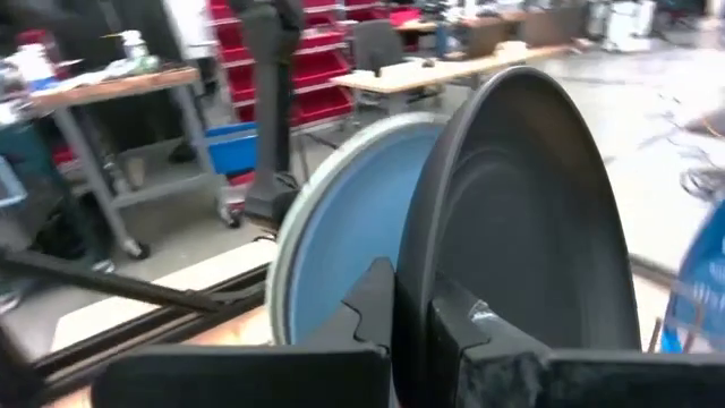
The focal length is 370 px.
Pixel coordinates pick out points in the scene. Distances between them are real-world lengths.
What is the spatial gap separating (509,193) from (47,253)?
8.113ft

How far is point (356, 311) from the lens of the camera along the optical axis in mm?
69

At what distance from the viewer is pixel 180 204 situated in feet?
8.755

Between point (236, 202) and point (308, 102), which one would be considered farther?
point (308, 102)

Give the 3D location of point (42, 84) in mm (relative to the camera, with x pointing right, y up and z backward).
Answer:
(-1507, 563, -1697)

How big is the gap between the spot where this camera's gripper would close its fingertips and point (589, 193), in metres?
0.136

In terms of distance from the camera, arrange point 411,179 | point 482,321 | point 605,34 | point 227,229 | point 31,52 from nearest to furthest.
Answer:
point 482,321 < point 411,179 < point 31,52 < point 227,229 < point 605,34

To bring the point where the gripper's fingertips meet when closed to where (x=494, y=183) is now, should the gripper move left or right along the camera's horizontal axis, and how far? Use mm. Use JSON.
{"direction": "right", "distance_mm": 46}

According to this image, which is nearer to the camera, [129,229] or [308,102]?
[129,229]

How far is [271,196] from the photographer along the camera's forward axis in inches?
19.56

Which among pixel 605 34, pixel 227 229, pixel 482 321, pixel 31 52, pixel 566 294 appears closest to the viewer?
pixel 482 321

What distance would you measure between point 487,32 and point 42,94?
98.22 inches

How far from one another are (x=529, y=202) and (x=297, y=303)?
0.159m

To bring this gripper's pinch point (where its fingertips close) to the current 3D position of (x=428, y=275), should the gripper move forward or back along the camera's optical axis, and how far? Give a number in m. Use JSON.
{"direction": "back", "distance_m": 0.029}

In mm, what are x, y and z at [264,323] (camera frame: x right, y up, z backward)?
(-138, -164, -505)

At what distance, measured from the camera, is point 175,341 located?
1.615 feet

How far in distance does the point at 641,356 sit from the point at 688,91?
4.752 metres

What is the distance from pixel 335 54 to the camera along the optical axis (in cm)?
333.5

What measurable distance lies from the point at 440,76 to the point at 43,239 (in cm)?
233.5

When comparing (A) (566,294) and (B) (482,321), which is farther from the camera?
(A) (566,294)

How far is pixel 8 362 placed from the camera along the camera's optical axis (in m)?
0.403

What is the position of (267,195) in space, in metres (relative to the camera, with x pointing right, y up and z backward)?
(-0.132, 0.013, -0.500)

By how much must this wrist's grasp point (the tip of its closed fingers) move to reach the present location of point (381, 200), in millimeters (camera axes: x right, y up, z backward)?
(3, 22, -180)

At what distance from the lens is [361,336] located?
2.37 inches

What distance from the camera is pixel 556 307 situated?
0.591 feet

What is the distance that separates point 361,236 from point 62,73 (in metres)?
2.209

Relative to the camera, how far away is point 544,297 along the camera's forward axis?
17.7cm
